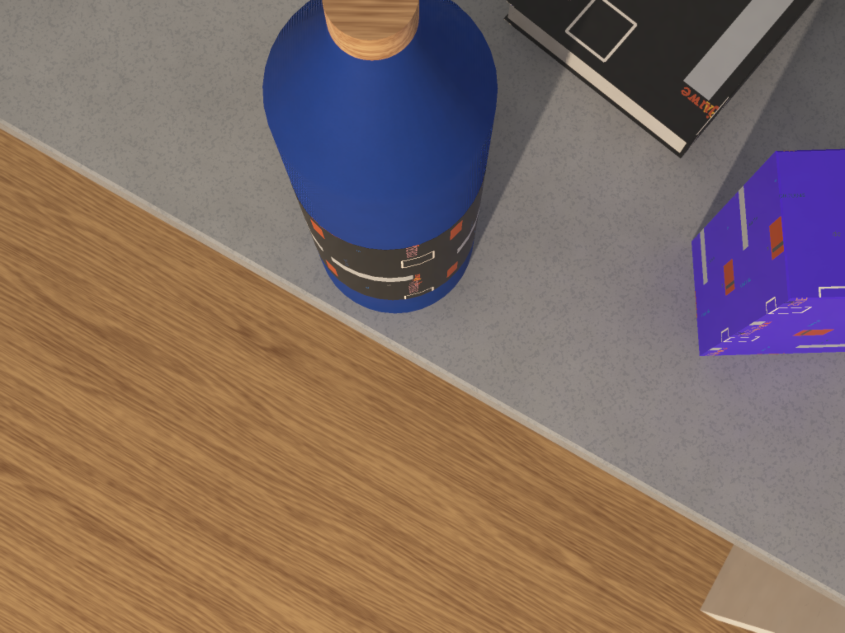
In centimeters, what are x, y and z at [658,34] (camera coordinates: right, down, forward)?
(13.3, -15.9, 66.6)

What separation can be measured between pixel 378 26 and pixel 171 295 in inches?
38.38

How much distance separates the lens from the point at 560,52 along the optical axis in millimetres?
681

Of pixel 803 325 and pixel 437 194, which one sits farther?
pixel 803 325

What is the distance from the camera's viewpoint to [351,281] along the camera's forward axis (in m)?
0.603

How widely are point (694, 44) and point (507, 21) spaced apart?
4.29 inches

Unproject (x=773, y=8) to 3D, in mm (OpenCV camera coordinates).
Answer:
(198, -174, 669)

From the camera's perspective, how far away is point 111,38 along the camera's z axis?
0.693m

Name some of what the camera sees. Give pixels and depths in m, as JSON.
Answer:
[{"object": "bottle", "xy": [384, 141], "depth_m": 0.412}]

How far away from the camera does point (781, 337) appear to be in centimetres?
59.9

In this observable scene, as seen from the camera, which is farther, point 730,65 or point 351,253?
point 730,65

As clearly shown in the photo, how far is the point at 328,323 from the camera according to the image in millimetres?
1294

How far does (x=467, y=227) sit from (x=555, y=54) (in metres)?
0.186

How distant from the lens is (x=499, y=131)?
0.683 meters

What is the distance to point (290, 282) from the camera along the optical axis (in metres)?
0.668

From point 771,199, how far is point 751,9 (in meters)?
0.198

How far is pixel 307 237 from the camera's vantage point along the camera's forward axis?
26.46 inches

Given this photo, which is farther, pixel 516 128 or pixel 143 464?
pixel 143 464
